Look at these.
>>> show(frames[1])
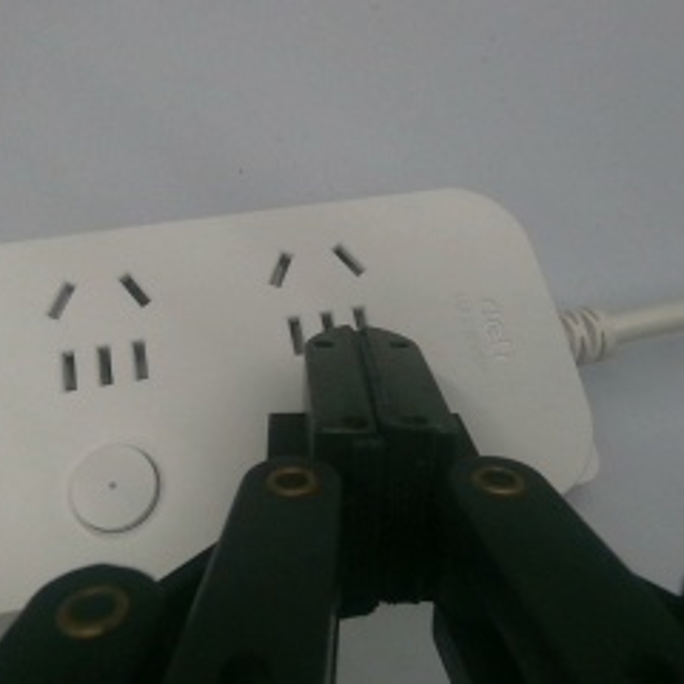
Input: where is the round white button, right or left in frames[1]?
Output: left
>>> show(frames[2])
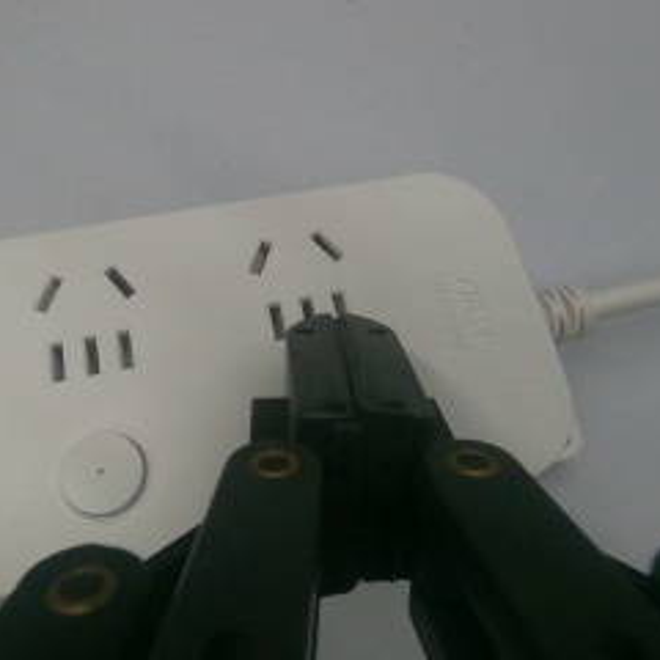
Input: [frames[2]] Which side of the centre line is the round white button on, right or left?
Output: left
